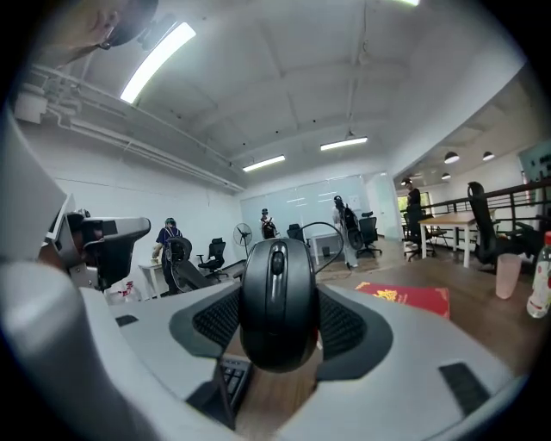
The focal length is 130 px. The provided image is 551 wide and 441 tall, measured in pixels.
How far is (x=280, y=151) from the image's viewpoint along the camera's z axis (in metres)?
3.933

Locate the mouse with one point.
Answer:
[277, 302]

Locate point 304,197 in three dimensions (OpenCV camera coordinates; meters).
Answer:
(0.835, -0.744, 4.065)

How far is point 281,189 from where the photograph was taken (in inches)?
170.17

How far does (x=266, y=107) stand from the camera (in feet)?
7.688

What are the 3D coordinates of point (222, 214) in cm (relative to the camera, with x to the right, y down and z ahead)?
(-180.3, -22.5, 402.2)

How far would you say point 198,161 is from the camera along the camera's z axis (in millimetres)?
3085

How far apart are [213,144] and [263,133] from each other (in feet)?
4.766

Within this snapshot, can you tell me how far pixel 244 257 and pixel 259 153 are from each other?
12.068 ft

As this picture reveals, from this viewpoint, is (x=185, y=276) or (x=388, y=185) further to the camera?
(x=388, y=185)

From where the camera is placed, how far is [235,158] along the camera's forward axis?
3.769 m

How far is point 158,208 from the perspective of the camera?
7.081 ft

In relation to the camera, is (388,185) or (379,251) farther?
(388,185)

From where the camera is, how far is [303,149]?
3.951m

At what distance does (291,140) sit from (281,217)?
7.761 ft

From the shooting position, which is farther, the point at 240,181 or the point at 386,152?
the point at 240,181

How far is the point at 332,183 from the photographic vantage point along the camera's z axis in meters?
3.787

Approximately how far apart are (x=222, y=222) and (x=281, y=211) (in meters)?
1.962
